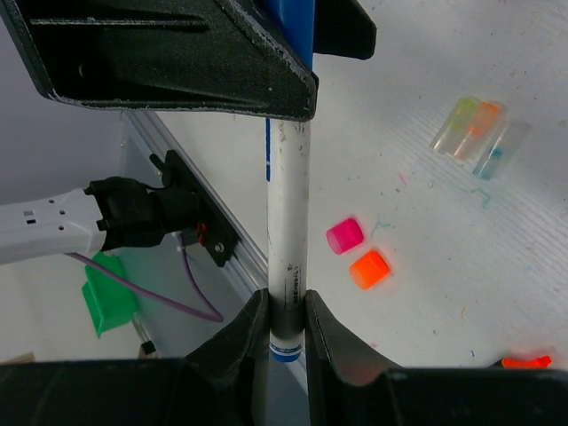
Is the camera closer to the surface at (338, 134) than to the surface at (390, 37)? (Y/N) N
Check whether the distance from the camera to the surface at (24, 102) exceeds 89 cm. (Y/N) N
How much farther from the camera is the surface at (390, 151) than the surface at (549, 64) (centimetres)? 8.5
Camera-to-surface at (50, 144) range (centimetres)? 62.8
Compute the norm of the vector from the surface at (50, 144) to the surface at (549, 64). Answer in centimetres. 72.9
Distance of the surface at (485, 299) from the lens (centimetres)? 25.5
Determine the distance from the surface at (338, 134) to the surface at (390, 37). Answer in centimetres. 8.8
